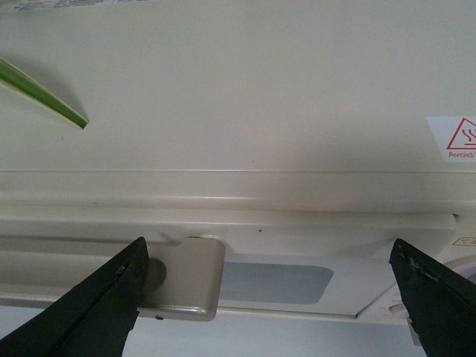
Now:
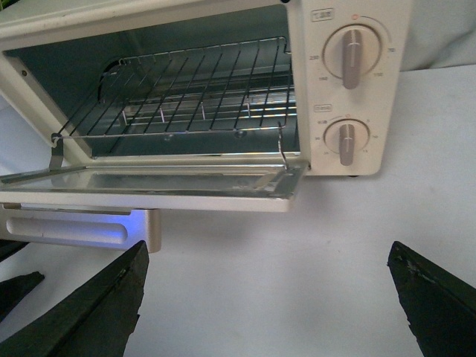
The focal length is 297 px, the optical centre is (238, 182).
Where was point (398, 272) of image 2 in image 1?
on the gripper
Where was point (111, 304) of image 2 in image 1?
on the gripper
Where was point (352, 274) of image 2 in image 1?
out of view
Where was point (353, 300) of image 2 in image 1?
out of view
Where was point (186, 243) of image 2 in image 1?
out of view
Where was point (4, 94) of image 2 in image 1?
out of view
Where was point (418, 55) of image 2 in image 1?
hidden
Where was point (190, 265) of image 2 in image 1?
out of view
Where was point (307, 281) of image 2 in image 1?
out of view
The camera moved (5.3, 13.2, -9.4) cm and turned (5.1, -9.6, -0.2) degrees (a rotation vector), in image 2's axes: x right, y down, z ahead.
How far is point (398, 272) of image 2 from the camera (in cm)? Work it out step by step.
Match in image 1: it moves with the camera, so can't triangulate
Depth ≈ 9.4 cm
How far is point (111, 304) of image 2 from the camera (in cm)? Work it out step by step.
Match in image 1: it moves with the camera, so can't triangulate
Depth ≈ 7.5 cm
